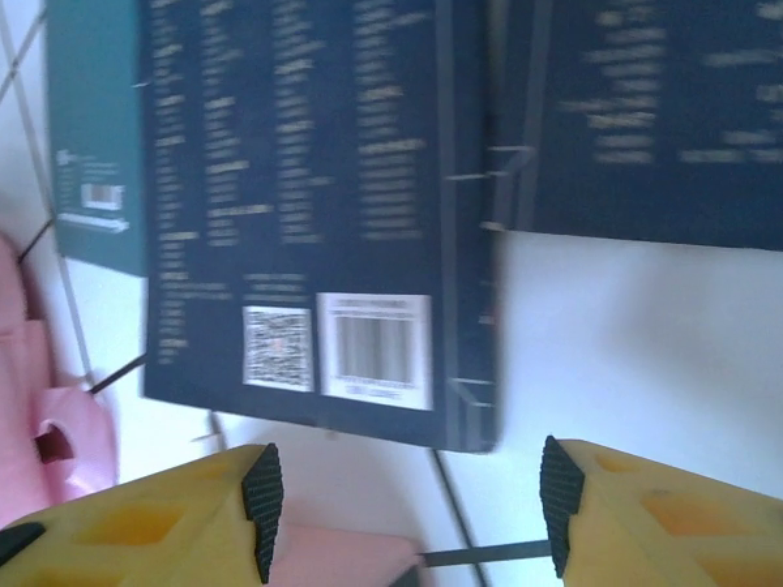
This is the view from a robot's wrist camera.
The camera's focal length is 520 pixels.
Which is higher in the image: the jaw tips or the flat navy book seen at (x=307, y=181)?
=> the flat navy book seen at (x=307, y=181)
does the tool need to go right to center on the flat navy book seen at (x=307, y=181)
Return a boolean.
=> false
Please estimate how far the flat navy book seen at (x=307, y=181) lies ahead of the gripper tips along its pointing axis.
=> 7.5 centimetres
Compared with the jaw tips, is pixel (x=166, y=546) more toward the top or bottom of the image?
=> bottom
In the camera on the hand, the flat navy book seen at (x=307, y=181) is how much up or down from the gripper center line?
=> up 3.2 centimetres
